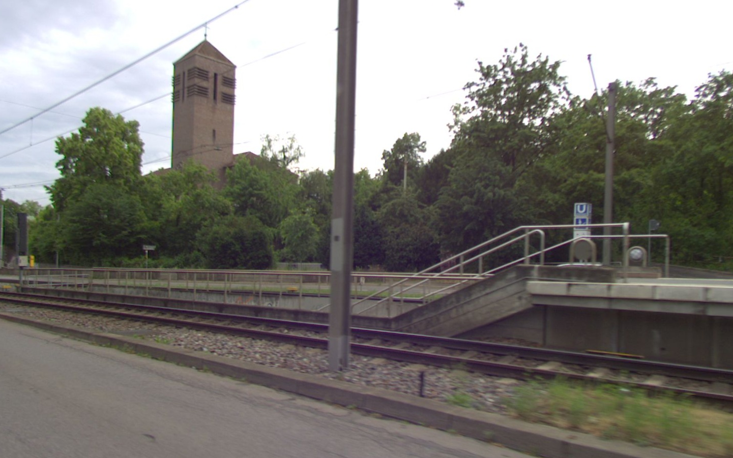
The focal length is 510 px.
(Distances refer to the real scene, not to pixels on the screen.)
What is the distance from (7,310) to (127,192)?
50187 mm

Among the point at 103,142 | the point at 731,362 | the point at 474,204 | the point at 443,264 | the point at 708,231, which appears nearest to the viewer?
the point at 731,362

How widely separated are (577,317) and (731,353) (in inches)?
83.3

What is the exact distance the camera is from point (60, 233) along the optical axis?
2096 inches

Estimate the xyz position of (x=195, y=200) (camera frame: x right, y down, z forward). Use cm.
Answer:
(-1799, -291, 5336)

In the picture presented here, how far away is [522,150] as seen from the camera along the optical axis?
37608 millimetres

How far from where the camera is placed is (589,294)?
7743 mm

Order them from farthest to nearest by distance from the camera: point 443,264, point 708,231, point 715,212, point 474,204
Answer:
point 715,212 > point 708,231 > point 474,204 > point 443,264

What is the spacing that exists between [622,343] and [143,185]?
5557 cm

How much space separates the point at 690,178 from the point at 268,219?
41512mm

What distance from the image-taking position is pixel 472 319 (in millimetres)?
9184

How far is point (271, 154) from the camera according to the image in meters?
62.8

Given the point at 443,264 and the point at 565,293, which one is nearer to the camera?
the point at 565,293

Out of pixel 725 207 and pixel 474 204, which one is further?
pixel 725 207

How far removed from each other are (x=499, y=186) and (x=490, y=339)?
2226cm

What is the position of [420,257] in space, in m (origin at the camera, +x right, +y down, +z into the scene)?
(4.00, 2.04, 37.20)

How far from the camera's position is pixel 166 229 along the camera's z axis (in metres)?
55.1

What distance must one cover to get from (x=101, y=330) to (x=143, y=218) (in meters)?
44.2

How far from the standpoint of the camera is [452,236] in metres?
31.5

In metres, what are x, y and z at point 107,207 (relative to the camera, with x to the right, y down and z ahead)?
(-25.34, -2.02, 49.41)

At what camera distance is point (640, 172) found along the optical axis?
2948cm

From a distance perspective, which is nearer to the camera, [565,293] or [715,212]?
[565,293]

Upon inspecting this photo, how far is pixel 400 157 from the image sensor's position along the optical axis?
56978mm
